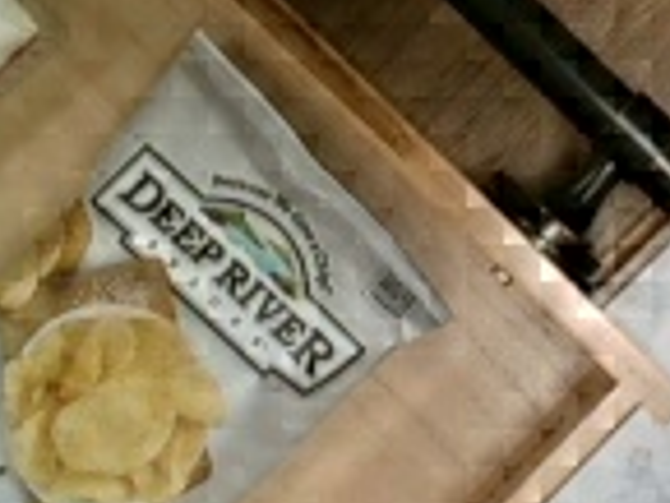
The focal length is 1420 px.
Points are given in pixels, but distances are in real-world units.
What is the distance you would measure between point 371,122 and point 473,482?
150mm

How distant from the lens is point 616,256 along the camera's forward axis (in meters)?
0.509

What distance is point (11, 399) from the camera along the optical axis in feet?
1.636

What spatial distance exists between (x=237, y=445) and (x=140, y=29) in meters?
0.152

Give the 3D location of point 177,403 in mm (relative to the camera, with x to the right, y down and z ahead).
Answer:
(-50, 50, 486)

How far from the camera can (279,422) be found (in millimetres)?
493

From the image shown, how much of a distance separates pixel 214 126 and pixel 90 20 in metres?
0.066

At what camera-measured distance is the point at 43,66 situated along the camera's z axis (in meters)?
0.530

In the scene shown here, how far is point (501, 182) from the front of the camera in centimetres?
45.3

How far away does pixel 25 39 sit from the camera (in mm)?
502

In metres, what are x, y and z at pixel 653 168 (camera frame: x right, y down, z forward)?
(0.100, -0.026, 0.444)

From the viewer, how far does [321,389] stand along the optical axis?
49.1 cm

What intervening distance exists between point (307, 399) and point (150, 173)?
9.3 centimetres

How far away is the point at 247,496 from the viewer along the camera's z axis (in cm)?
52.6

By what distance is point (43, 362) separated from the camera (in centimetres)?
49.6

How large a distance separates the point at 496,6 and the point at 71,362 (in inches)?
7.19

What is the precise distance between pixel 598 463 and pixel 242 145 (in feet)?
0.586

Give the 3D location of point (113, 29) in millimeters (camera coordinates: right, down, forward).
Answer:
(-78, -79, 526)
